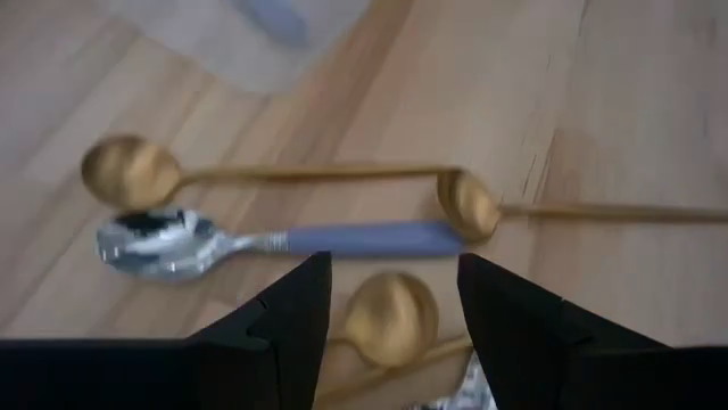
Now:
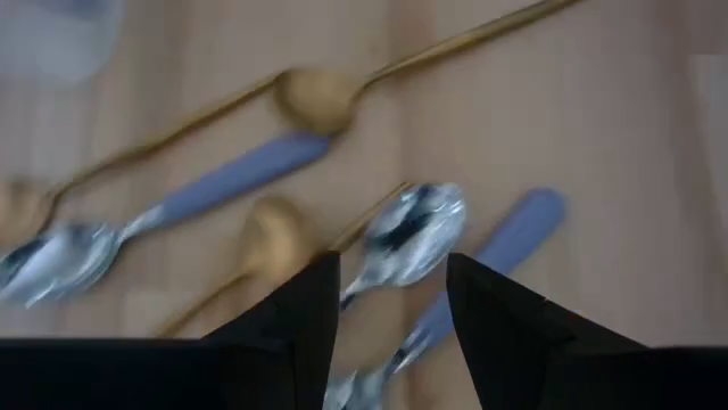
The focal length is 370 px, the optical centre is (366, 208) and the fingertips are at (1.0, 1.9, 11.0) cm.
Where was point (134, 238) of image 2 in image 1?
[242, 252]
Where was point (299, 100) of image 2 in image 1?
[459, 200]
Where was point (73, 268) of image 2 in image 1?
[182, 255]
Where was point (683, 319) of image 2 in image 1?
out of view
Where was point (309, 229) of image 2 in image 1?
[428, 323]
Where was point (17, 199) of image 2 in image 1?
[157, 166]
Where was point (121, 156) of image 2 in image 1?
[261, 172]
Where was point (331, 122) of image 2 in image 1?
[474, 231]
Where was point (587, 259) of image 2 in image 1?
out of view
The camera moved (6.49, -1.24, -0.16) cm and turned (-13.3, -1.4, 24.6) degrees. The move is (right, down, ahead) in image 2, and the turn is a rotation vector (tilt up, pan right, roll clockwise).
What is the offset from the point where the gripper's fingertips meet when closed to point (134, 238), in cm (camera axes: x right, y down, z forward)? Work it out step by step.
Same point in image 1: (242, 252)
Lens distortion: small
Corrected for the turn = (242, 252) rotated by (13.3, 1.4, -24.6) degrees = (265, 213)
Shift in x = 265 - 134 = 131 px
Pixels from centre = 265 - 366 = -101 px
Depth = (focal length * move right - pixels from centre * move ahead) / shift = (370 * 6.49 - (-101) * (-0.16)) / 131 = (2401.3 - 16.16) / 131 = 2385.14 / 131 = 18.2 cm
Right of the camera = (x - centre x) * depth / focal length = (134 - 366) * 18.2 / 370 = -11.4 cm
Down from the camera = (y - centre y) * depth / focal length = (238 - 208) * 18.2 / 370 = 1.5 cm
Offset = (right, down, depth) - fingertips = (-11.4, 1.5, 18.2) - (1.0, 1.9, 11.0) = (-12.4, -0.4, 7.2) cm
If I closed now, would that point be between the fingertips? no
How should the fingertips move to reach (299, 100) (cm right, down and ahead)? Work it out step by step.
Same point in image 1: (459, 200)
Lens distortion: small
Corrected for the turn = (459, 200) rotated by (13.3, 1.4, -24.6) degrees = (442, 72)
Shift in x = 442 - 299 = 143 px
Pixels from centre = 442 - 366 = 76 px
Depth = (focal length * move right - pixels from centre * move ahead) / shift = (370 * 6.49 - 76 * (-0.16)) / 143 = (2401.3 - (-12.16)) / 143 = 2413.46 / 143 = 16.9 cm
Right of the camera = (x - centre x) * depth / focal length = (299 - 366) * 16.9 / 370 = -3.1 cm
Down from the camera = (y - centre y) * depth / focal length = (100 - 208) * 16.9 / 370 = -4.9 cm
Offset = (right, down, depth) - fingertips = (-3.1, -4.9, 16.9) - (1.0, 1.9, 11.0) = (-4.1, -6.8, 5.9) cm
If I closed now, would that point be between the fingertips? no
